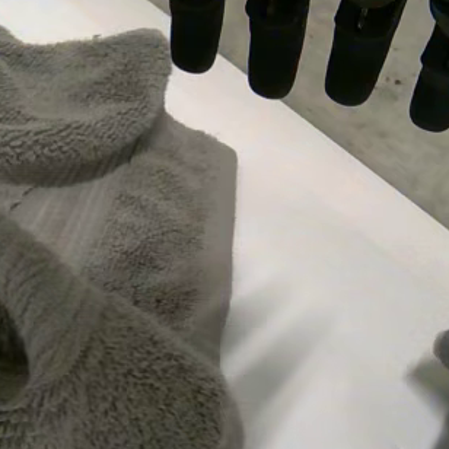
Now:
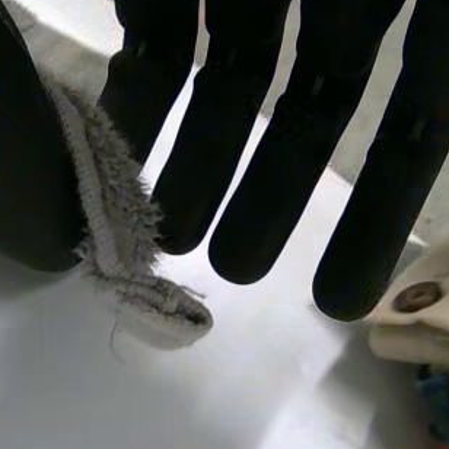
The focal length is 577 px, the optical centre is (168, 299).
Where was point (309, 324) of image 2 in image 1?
[408, 400]
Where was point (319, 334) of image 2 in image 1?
[419, 410]
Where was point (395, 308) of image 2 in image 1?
out of view
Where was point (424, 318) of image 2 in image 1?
out of view
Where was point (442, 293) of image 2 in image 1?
out of view
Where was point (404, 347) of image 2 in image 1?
out of view
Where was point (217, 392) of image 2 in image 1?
out of view
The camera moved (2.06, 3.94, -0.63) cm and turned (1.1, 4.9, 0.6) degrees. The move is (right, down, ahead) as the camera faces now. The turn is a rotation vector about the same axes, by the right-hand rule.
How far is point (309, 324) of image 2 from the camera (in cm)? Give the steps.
In image 1: (408, 400)
Lens distortion: small
Without the rotation = (408, 400) rotated by (-1.1, -4.9, -0.6) degrees = (354, 406)
Shift in y = 406 - 324 = 82 px
Pixels from centre = 406 - 299 = 107 px
Depth = (focal length * move down - pixels from centre * move ahead) / shift = (577 * 3.94 - 107 * (-0.63)) / 82 = (2273.38 - (-67.41)) / 82 = 2340.79 / 82 = 28.5 cm
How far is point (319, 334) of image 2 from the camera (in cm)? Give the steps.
In image 1: (419, 410)
Lens distortion: small
Without the rotation = (419, 410) rotated by (-1.1, -4.9, -0.6) degrees = (364, 415)
Shift in y = 415 - 334 = 81 px
Pixels from centre = 415 - 299 = 116 px
Depth = (focal length * move down - pixels from centre * move ahead) / shift = (577 * 3.94 - 116 * (-0.63)) / 81 = (2273.38 - (-73.08)) / 81 = 2346.46 / 81 = 29.0 cm
